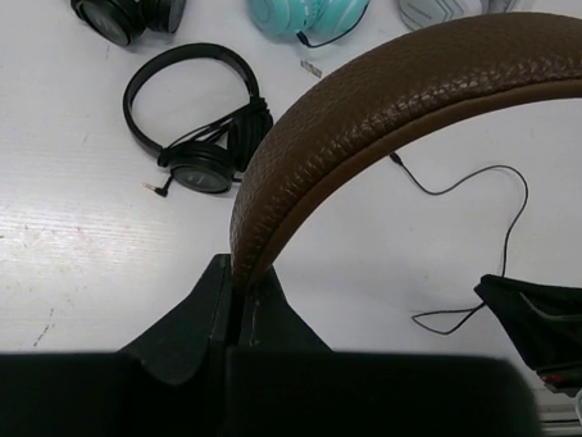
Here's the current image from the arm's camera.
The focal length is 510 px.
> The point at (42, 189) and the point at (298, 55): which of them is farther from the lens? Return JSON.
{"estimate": "point at (298, 55)"}
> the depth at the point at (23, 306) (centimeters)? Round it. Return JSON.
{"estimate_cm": 49}
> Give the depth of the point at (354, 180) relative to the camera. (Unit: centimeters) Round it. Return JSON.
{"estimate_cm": 61}
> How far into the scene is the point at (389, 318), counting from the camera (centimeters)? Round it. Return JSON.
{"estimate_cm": 60}
